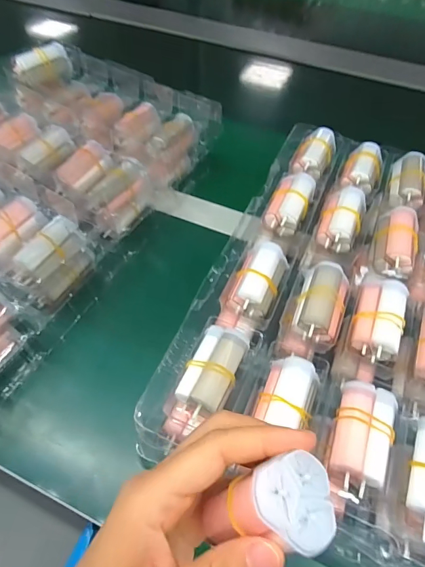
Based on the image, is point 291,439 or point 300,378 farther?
point 300,378

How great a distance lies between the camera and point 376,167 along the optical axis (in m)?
0.415

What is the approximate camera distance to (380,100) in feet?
2.626

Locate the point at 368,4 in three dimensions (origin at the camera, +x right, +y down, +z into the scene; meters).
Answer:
(0.374, -0.669, 0.912)

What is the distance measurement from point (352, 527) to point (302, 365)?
106mm

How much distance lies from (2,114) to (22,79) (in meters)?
0.049

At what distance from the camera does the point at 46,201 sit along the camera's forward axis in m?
0.344

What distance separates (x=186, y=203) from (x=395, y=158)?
9.63 inches

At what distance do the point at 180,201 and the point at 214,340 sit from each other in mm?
226

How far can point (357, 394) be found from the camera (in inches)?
10.22

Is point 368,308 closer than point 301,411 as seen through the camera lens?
No

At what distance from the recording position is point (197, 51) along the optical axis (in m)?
1.207

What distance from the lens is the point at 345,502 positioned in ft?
0.833

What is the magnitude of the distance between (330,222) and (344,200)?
2.6 centimetres

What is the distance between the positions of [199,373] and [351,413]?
0.343ft

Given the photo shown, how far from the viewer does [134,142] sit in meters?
0.451

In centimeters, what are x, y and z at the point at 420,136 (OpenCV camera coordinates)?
(43.5, -30.7, 79.6)

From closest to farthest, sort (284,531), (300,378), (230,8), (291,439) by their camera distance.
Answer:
1. (284,531)
2. (291,439)
3. (300,378)
4. (230,8)

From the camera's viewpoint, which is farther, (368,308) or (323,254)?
(323,254)

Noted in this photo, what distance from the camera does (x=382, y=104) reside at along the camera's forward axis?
2.628 ft

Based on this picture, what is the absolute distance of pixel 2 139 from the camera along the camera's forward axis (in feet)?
1.330

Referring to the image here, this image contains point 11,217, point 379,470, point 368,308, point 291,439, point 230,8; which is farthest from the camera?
point 230,8

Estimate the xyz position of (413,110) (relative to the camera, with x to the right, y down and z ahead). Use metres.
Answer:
(0.415, -0.356, 0.783)
